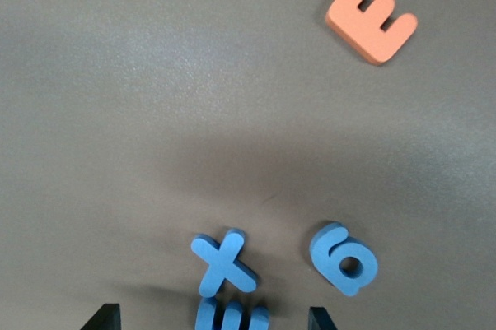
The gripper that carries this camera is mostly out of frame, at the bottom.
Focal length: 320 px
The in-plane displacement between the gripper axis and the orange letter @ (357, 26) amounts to 5.9 centimetres to the right and 13.4 centimetres up.
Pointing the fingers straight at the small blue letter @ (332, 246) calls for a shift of 5.7 centimetres to the right and 4.2 centimetres up.
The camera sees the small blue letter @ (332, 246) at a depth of 15.2 centimetres.
